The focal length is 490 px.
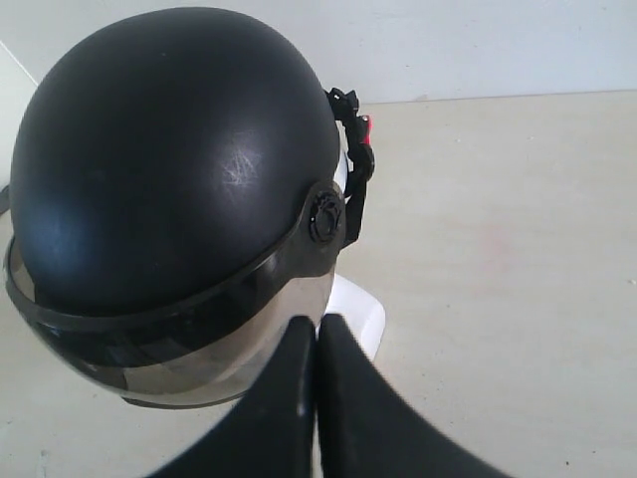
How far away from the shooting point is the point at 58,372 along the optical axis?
67.8cm

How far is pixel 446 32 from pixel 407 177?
205mm

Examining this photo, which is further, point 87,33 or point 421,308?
point 87,33

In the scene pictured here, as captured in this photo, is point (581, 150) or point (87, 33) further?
point (87, 33)

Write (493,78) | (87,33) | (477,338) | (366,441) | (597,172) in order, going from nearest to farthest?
1. (366,441)
2. (477,338)
3. (597,172)
4. (493,78)
5. (87,33)

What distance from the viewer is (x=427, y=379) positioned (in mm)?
515

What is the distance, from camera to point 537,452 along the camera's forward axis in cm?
44.2

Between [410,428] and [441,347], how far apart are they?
1.603 ft

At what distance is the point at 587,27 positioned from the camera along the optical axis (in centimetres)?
61.5

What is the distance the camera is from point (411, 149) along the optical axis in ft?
2.41

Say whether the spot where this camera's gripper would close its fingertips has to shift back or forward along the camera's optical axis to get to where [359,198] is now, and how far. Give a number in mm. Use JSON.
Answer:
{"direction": "forward", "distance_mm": 254}

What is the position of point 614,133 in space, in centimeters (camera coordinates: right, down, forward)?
(37.9, -11.0, 63.1)

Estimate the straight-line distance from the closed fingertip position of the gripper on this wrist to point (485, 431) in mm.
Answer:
416

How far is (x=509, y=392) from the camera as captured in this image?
481mm

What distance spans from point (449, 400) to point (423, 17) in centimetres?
49.0

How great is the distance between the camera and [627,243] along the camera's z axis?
1.755ft

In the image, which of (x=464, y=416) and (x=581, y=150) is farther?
(x=581, y=150)

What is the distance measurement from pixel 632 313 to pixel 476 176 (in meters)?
0.25

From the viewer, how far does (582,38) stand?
2.065 feet

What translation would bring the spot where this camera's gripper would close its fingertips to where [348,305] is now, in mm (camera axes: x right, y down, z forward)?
(34, 58, 398)

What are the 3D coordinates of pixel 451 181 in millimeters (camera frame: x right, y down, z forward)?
(183, -53, 671)

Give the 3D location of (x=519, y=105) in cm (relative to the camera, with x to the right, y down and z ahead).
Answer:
(29.4, -16.8, 71.9)

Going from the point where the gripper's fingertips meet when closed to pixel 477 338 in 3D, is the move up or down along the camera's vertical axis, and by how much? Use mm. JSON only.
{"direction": "down", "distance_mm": 93}

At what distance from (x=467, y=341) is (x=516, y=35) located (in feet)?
1.33

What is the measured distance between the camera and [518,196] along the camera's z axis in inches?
24.43

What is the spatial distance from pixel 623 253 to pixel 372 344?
28.6 cm

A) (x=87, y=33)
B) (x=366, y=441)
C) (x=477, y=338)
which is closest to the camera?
(x=366, y=441)
